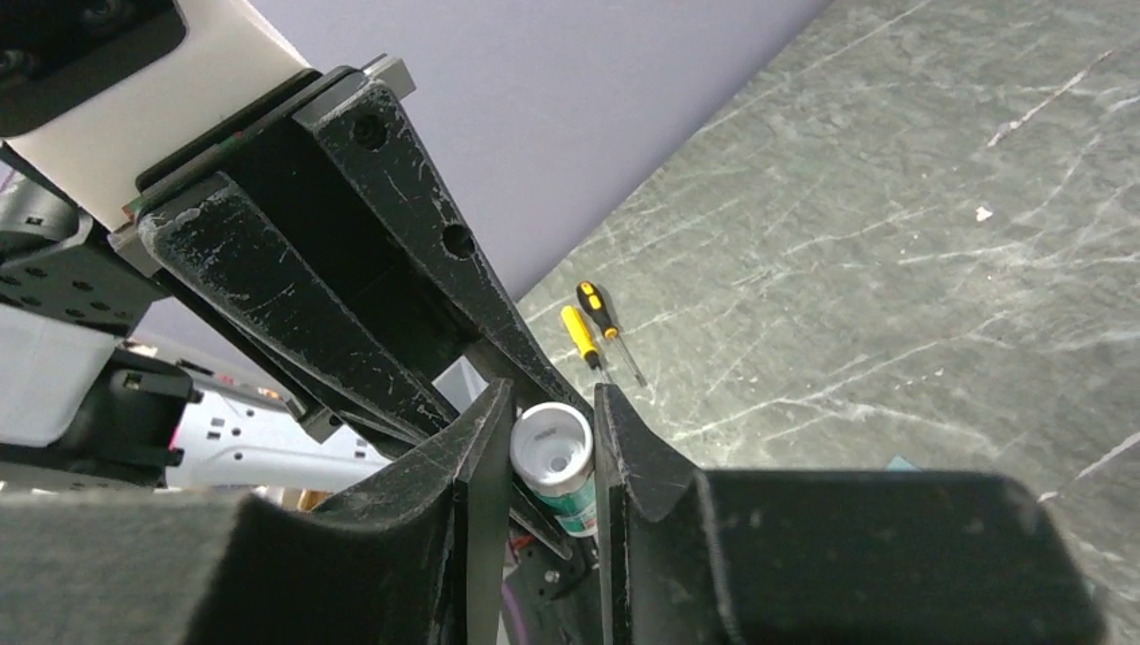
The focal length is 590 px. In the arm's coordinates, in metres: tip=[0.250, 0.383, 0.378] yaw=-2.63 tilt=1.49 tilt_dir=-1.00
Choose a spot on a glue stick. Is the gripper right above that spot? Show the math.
Glue stick: at (551, 437)
Spot straight below the gripper: (559, 393)
Offset right in the picture ≈ 0.003 m
Offset up in the picture ≈ -0.015 m
Picture right, in the arm's axes = (cos(yaw), sin(yaw)) = (cos(-2.63), sin(-2.63)) = (-0.872, -0.490)
Picture up, in the arm's axes = (-sin(yaw), cos(yaw)) = (0.490, -0.872)
Move = offset right * picture right + offset up * picture up = 0.003 * (-0.872, -0.490) + (-0.015) * (0.490, -0.872) = (-0.010, 0.012) m
Target = tip + move = (0.250, 0.383) + (-0.010, 0.012) = (0.240, 0.395) m
Distance to move = sqrt((-0.010)^2 + 0.012^2) = 0.016 m
Lined up (within 0.02 m)? 0.016 < 0.02, so yes
